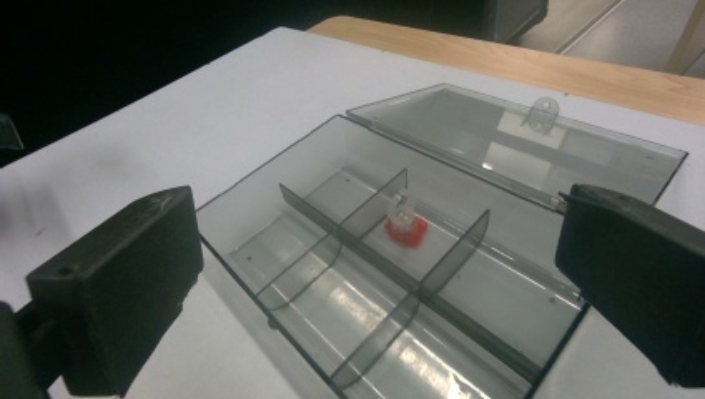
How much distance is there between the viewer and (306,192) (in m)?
0.263

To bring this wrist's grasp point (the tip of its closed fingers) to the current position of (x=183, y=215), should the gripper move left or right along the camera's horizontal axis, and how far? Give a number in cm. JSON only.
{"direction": "left", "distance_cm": 4.3}

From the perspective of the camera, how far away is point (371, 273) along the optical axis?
0.687 ft

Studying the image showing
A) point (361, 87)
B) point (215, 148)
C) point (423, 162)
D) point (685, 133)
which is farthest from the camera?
point (361, 87)

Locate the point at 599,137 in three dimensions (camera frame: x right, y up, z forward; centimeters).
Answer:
(17.2, 4.3, 25.0)

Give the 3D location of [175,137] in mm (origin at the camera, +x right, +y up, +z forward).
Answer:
(-177, 62, 361)

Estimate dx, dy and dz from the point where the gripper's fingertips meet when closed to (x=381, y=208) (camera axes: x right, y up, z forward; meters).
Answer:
(0.010, 0.001, 0.117)

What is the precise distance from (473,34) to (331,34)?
1076mm

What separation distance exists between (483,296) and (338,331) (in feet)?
0.254

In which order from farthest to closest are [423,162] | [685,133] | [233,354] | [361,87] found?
[361,87], [685,133], [423,162], [233,354]

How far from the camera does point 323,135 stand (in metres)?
0.248

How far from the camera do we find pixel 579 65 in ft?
1.169

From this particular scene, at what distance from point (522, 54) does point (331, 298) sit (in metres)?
0.346

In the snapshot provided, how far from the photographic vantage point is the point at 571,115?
0.274 meters

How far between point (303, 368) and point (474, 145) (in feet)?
0.624

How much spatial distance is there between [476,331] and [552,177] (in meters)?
0.129

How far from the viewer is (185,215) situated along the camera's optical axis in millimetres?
73

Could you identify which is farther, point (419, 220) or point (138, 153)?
point (138, 153)

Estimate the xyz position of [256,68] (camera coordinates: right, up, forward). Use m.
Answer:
(-0.115, 0.158, 0.436)

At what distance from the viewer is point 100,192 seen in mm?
318

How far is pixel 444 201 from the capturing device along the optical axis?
23.5 centimetres

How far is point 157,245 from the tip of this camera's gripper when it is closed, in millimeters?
65

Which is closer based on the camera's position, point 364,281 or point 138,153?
point 364,281

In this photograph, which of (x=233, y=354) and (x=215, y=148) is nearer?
(x=233, y=354)

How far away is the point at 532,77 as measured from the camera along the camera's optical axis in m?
0.357

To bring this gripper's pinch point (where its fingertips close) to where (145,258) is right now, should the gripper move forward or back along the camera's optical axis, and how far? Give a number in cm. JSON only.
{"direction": "back", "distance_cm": 5.1}

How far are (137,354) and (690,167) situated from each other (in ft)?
0.969
